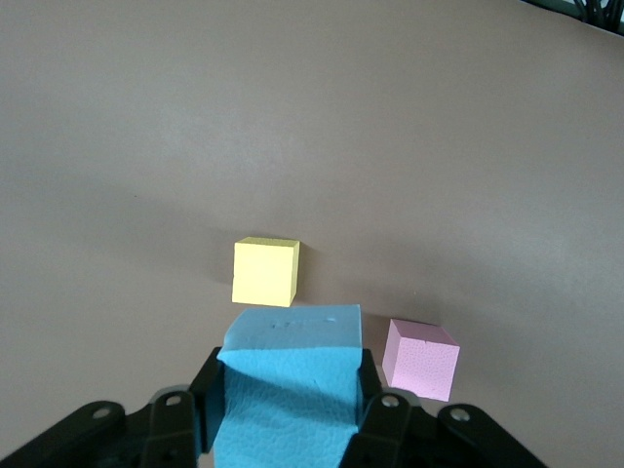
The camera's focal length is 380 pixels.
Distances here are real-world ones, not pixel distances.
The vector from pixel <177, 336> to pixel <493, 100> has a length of 0.457m.
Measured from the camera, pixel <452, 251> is 0.431m away.
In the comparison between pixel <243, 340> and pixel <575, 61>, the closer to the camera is pixel <243, 340>.
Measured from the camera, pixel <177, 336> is 0.462m away.
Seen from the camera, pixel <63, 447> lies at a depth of 0.092m.
